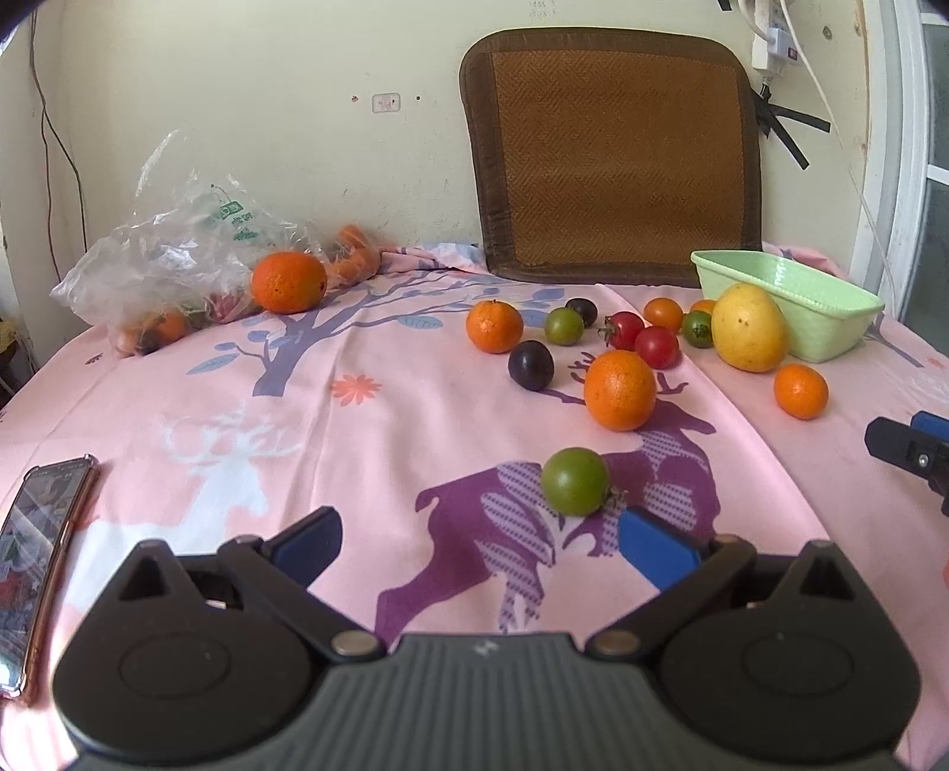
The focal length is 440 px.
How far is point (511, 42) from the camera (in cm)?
38.4
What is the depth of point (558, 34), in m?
0.38
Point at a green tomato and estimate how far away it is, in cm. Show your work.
Pixel: (574, 481)
Endpoints: (540, 482), (610, 482)
Size in pixels = 610 - 540 = 70 px
Physical size ≈ 2.8 cm
Depth = focal length · physical size / size in pixels = 440 · 2.8 / 70 = 17.6 cm
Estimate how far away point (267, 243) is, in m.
0.41
